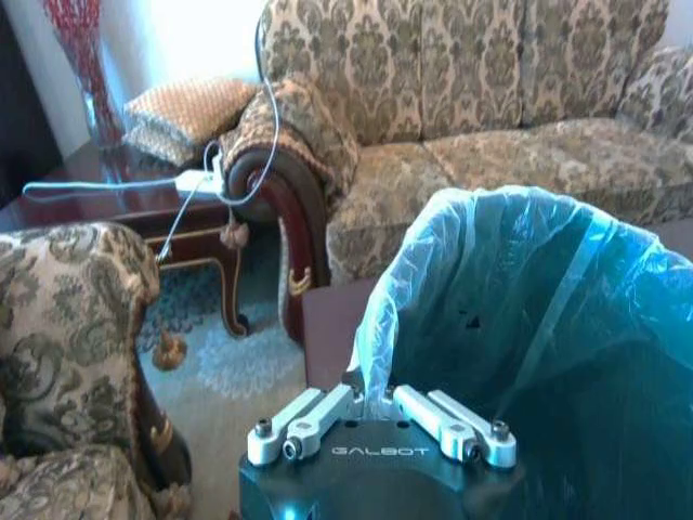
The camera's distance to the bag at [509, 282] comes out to 0.2 m.
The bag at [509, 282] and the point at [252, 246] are 1.2 m apart.
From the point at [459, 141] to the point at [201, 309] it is 1.4 m.
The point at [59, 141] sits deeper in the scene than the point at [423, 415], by 1.7 m.
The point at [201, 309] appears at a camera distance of 1.7 m.
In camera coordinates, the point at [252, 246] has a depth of 1.4 m.
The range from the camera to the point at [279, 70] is 1.6 m.
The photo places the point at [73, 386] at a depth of 0.7 m.
